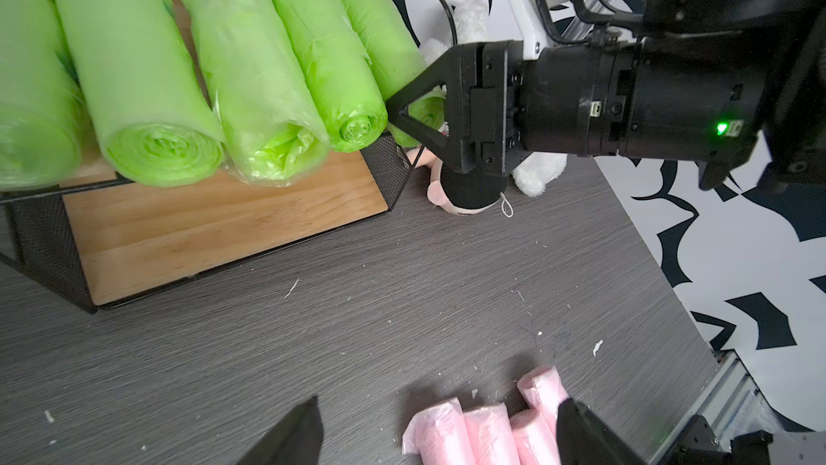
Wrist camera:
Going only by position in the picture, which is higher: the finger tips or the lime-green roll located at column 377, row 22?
the lime-green roll located at column 377, row 22

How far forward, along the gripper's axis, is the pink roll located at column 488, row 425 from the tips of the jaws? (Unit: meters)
0.146 meters

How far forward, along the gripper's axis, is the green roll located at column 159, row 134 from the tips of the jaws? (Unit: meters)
0.088 meters

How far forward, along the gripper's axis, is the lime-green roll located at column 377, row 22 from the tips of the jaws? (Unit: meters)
0.216 meters

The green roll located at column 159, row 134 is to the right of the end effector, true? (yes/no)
no

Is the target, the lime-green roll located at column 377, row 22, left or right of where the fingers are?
left

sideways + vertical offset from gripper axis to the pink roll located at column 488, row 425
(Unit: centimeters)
5.6 centimeters to the right, 21.2 centimeters down

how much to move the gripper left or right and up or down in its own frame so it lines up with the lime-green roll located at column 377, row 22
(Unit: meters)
0.042 meters to the left, 0.123 meters up

